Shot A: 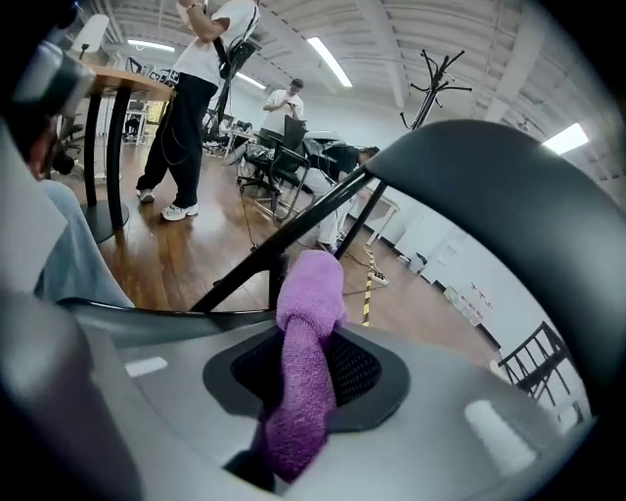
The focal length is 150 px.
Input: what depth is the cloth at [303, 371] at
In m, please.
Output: 0.06 meters
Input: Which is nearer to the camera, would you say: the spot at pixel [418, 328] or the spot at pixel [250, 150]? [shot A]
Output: The spot at pixel [418, 328]
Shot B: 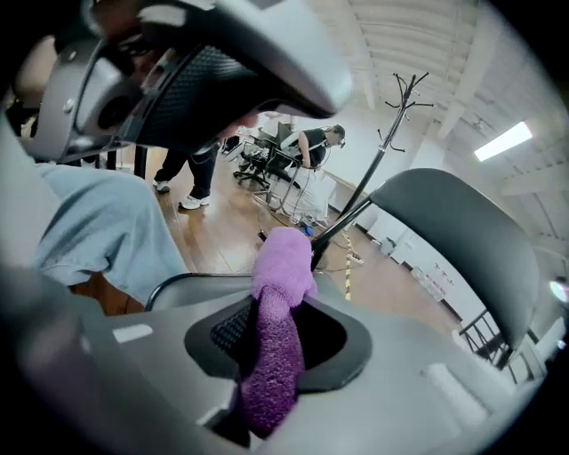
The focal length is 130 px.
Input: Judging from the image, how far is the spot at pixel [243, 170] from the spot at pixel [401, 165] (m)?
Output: 3.13 meters
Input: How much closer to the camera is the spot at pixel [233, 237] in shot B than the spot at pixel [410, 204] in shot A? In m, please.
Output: 1.48 meters
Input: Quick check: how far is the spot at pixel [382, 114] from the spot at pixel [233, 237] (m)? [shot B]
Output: 3.77 meters
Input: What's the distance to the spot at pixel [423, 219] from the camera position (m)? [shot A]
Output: 2.21 meters
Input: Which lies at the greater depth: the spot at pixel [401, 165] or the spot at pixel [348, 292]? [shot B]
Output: The spot at pixel [401, 165]
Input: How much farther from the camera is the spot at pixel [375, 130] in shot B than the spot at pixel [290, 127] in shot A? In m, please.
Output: 0.92 meters
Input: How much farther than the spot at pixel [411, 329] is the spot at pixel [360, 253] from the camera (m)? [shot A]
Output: 0.78 meters
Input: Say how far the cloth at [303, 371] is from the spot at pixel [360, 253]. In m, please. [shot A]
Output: 1.77 meters
